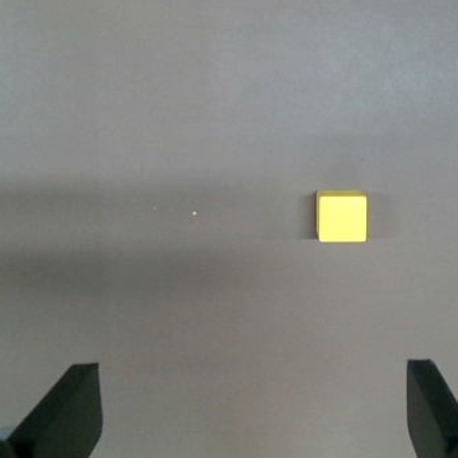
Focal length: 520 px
To line up with the block @ column 341, row 217, the gripper must shift right.
